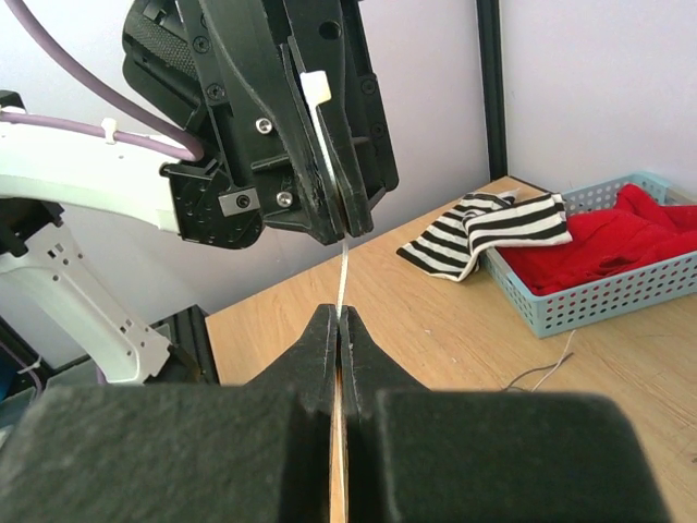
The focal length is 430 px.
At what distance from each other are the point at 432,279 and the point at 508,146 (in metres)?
0.415

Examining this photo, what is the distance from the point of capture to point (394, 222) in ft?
3.116

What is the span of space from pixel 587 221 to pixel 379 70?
1.479 feet

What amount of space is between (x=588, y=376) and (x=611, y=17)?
1.703 feet

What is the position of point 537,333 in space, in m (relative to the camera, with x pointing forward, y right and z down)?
(0.572, 0.250, 0.094)

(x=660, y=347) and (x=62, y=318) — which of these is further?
(x=660, y=347)

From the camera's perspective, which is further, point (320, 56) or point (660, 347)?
point (660, 347)

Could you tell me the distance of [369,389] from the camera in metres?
0.077

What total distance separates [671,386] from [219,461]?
23.38 inches

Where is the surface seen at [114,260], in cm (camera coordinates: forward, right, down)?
(75.7, -42.1, -0.6)

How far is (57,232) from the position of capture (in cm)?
40.7

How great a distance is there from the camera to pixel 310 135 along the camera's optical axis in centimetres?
12.6

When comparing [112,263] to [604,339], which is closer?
[604,339]

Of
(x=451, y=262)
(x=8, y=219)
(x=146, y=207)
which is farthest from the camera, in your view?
(x=451, y=262)

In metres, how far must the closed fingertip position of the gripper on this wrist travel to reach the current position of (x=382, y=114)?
0.092

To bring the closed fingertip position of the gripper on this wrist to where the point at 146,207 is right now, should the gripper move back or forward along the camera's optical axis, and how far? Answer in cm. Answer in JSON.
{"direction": "forward", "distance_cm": 15.4}

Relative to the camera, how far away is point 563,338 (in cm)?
56.7

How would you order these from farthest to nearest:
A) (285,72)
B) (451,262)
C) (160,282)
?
(160,282)
(451,262)
(285,72)

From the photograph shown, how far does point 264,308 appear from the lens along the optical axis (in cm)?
78.7

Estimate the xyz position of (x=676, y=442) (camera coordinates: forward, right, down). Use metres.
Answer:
(0.430, 0.331, 0.181)

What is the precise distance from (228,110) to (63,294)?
340mm

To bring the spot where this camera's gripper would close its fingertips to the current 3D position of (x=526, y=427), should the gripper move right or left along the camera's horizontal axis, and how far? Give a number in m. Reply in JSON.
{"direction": "right", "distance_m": 0.019}

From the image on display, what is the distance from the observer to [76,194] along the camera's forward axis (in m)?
0.318

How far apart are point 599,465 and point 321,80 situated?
13.2 centimetres

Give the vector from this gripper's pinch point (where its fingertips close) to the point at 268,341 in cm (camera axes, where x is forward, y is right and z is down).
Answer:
(56.5, -13.2, 11.1)

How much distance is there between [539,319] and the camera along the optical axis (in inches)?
21.56

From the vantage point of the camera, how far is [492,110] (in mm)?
909
